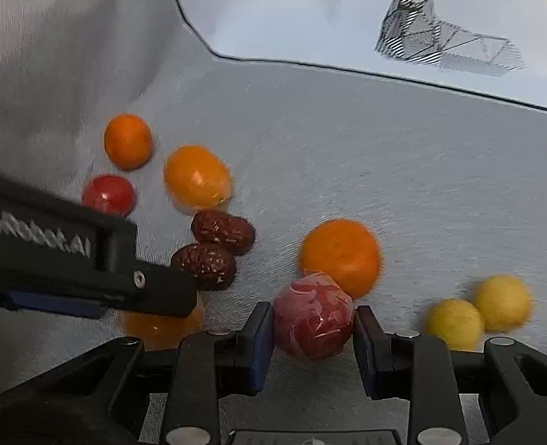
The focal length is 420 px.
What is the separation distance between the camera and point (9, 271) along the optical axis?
76 mm

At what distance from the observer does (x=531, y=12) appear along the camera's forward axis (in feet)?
0.958

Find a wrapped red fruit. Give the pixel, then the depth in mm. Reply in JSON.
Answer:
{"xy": [313, 318], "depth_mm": 130}

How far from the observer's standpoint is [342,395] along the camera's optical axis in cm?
17.0

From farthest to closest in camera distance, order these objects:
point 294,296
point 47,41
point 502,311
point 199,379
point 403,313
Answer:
point 47,41 > point 403,313 > point 502,311 > point 294,296 > point 199,379

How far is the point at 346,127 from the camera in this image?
277 millimetres

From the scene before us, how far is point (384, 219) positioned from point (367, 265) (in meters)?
0.052

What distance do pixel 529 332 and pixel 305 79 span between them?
0.795 ft

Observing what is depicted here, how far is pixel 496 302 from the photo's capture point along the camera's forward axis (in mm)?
165

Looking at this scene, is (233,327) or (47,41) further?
(47,41)

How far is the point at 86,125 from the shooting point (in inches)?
11.39

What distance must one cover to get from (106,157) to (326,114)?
0.161m

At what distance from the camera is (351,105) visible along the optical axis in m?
0.292

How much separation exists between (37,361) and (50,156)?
0.141 meters

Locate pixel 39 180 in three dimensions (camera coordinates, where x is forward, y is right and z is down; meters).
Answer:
(0.263, -0.162, -0.028)

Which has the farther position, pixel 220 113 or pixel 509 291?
pixel 220 113

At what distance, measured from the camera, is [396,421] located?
158mm

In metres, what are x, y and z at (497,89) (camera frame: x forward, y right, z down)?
(0.281, 0.168, -0.101)

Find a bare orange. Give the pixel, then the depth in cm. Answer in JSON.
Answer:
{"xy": [340, 258], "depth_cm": 18.3}
